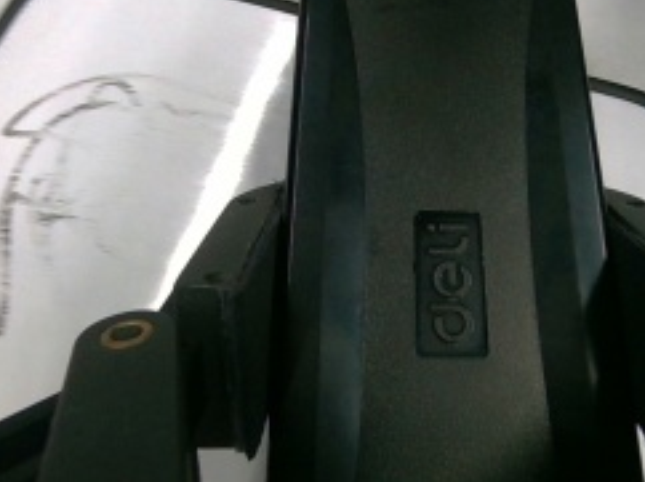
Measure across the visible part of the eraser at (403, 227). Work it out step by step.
Real span ≈ 4.3 cm
Edges: (289, 227), (601, 227)
Span in pixels = 601 − 289 = 312 px
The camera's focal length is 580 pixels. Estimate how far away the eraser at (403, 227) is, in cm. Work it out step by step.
Depth = focal length × real span ÷ span in pixels = 580 × 4.3 ÷ 312 = 8.0 cm
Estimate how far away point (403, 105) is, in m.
0.09
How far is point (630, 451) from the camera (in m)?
0.07
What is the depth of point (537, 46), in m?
0.09
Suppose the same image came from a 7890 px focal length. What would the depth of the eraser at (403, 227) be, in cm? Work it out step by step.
Depth = focal length × real span ÷ span in pixels = 7890 × 4.3 ÷ 312 = 108.7 cm
